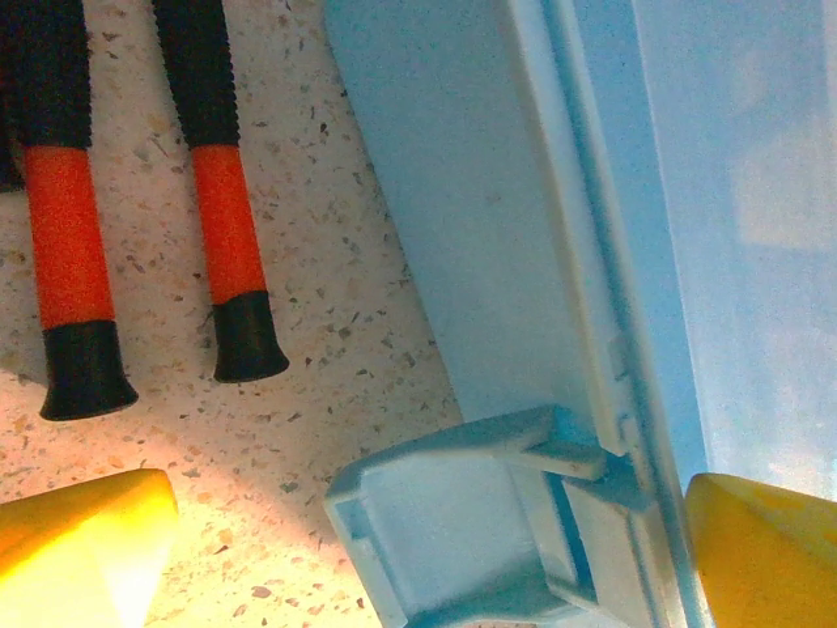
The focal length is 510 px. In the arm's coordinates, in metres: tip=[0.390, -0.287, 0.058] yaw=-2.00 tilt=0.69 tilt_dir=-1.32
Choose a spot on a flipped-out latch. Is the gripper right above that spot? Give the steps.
Flipped-out latch: pixel (458, 517)
Where the gripper would land: (399, 482)
Gap right in the image ≈ 0.013 m
Gap up in the image ≈ -0.009 m
Image right, in the arm's axes = (cos(yaw), sin(yaw)) = (cos(-2.00), sin(-2.00)) = (-0.416, -0.909)
Image up, in the arm's axes = (-sin(yaw), cos(yaw)) = (0.909, -0.416)
Move = gap right × image right + gap up × image up = 0.013 × (-0.416, -0.909) + (-0.009) × (0.909, -0.416) = (-0.014, -0.008) m
Target = tip + move = (0.390, -0.287) + (-0.014, -0.008) = (0.376, -0.295) m
Distance to move = √((-0.014)² + (-0.008)²) = 0.016 m
Lined up (within 0.02 m)? 0.016 < 0.02, so yes
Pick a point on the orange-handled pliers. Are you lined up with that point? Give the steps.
Orange-handled pliers: pixel (59, 223)
Where the gripper would land: (399, 482)
Gap right in the image ≈ -0.056 m
Gap up in the image ≈ 0.050 m
Image right, in the arm's axes = (cos(yaw), sin(yaw)) = (cos(-2.00), sin(-2.00)) = (-0.416, -0.909)
Image up, in the arm's axes = (-sin(yaw), cos(yaw)) = (0.909, -0.416)
Move = gap right × image right + gap up × image up = -0.056 × (-0.416, -0.909) + 0.050 × (0.909, -0.416) = (0.069, 0.030) m
Target = tip + move = (0.390, -0.287) + (0.069, 0.030) = (0.459, -0.257) m
Distance to move = √(0.069² + 0.030²) = 0.075 m
Lined up (within 0.02 m)? 0.075 ≥ 0.02, so no
